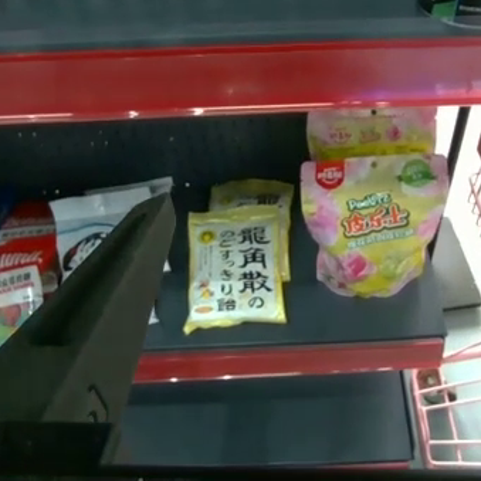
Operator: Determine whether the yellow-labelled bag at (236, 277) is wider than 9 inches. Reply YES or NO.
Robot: NO
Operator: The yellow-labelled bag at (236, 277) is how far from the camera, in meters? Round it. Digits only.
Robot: 0.64
